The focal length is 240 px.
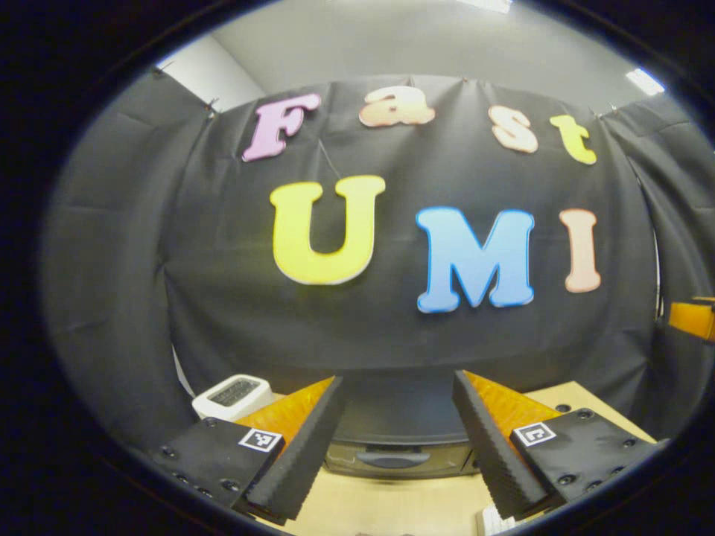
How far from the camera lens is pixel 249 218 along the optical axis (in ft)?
2.474

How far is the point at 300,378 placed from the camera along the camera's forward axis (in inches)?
29.42

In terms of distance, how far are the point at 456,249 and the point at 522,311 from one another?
0.997ft

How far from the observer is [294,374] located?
75.1 cm

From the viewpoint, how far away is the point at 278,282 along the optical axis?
735 mm

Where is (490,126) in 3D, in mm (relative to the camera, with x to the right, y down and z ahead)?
(421, -552, 574)

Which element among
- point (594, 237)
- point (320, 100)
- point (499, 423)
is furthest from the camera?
point (320, 100)

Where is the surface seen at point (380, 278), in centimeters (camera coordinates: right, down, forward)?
(6.4, 3.5, 66.9)

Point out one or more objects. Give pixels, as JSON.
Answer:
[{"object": "closed oven", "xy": [395, 439]}]

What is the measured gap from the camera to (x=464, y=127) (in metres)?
0.595

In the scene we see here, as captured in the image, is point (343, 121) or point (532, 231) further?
point (343, 121)

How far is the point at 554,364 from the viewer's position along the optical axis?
0.547 m

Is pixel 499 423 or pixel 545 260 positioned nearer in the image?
pixel 499 423

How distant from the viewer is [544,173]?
55.3 centimetres

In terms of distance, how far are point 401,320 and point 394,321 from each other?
22 millimetres

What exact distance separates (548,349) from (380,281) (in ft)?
2.052

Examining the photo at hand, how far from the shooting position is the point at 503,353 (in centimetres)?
59.5

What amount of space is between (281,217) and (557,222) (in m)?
0.887
